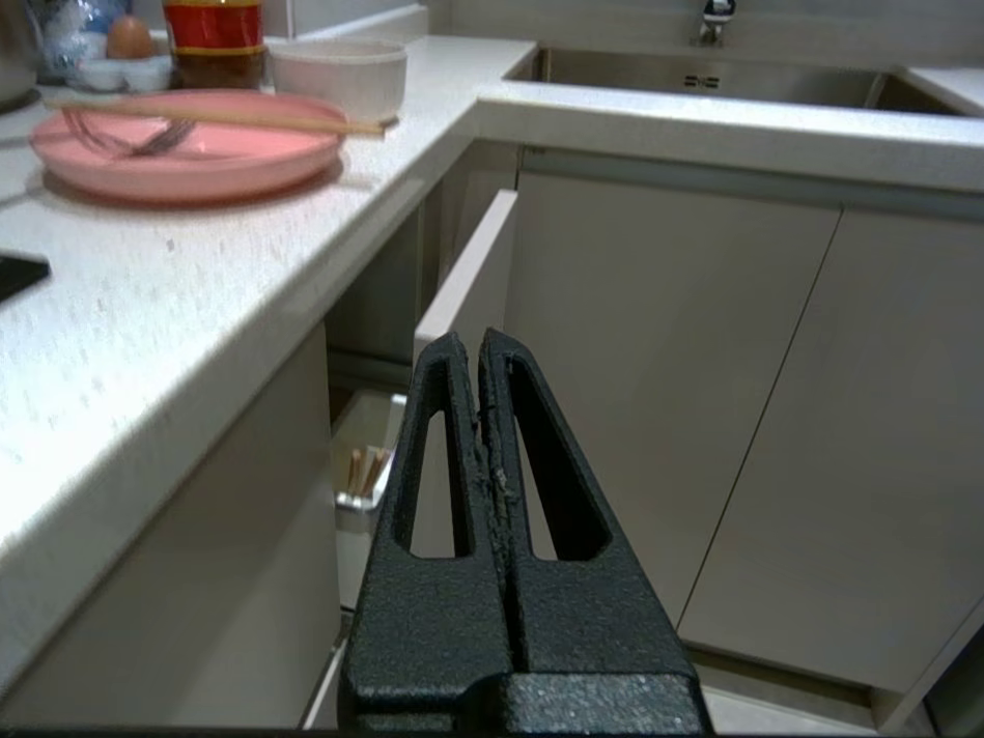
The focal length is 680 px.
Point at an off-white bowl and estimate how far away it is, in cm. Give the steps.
Pixel: (348, 74)
Edge pixels: (273, 77), (404, 82)
Size in pixels = √((404 - 273)² + (82 - 77)²) = 131 px
True size ≈ 10.3 cm
Depth = focal length · true size / size in pixels = 680 · 10.3 / 131 = 53.5 cm
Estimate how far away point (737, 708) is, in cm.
101.3
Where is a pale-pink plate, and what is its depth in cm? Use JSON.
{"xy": [122, 177], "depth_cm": 35.5}
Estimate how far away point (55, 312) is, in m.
0.26
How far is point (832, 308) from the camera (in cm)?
70.4
